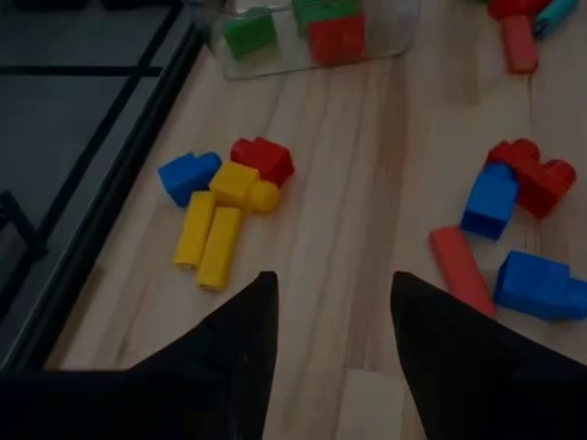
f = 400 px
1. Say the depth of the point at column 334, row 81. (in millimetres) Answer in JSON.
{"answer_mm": 445}
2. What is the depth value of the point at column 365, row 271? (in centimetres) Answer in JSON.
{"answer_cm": 32.4}
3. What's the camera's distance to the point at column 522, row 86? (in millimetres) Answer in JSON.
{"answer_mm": 389}
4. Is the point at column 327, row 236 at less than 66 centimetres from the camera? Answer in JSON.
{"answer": true}
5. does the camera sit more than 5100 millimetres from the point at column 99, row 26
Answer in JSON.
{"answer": false}
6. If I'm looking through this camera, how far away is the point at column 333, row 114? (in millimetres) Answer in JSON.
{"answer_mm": 419}
